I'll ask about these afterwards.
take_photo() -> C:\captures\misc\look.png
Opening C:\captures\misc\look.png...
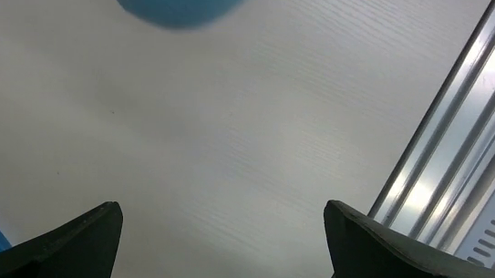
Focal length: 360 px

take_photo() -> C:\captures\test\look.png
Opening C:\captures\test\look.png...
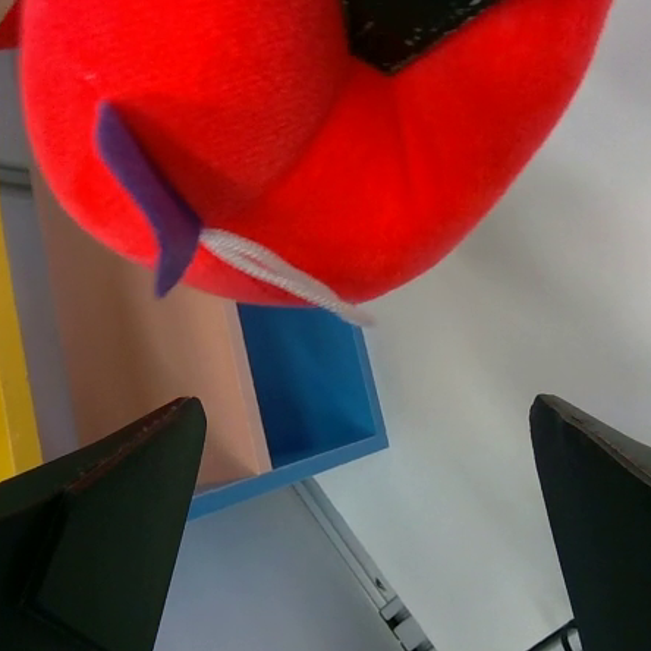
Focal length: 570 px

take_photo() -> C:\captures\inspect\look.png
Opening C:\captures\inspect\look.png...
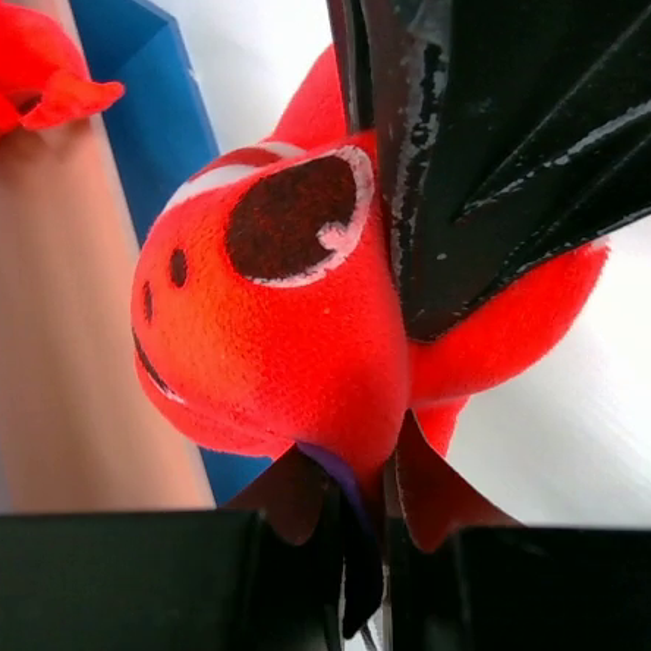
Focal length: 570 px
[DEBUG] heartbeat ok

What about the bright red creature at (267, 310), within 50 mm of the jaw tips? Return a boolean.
False
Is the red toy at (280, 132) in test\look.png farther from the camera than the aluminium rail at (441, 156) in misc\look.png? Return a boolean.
False
